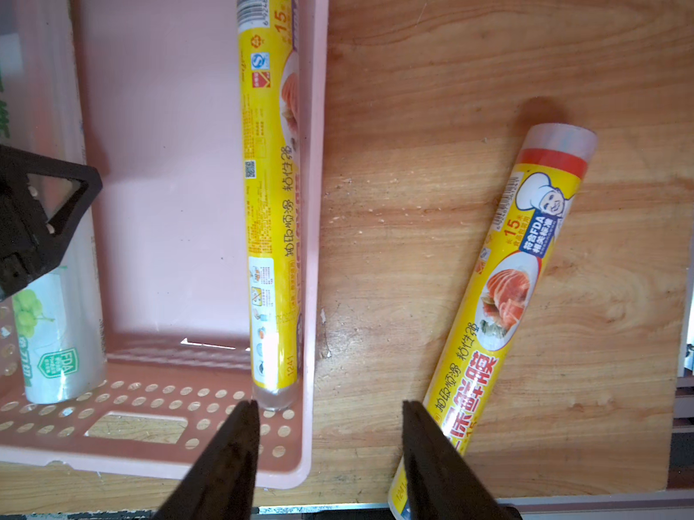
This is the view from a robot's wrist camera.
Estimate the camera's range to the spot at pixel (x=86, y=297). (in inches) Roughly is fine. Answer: 8 in
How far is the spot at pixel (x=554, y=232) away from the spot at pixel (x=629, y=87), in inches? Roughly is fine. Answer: 5 in
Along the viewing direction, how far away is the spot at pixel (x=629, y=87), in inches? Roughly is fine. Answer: 9 in
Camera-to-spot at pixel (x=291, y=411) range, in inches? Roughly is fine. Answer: 8 in
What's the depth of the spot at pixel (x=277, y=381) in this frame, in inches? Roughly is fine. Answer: 8 in
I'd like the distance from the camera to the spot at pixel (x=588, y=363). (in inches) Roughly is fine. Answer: 10 in
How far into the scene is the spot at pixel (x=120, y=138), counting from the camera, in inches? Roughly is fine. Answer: 9 in
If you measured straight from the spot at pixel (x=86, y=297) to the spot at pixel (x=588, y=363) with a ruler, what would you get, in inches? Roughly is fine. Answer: 16 in
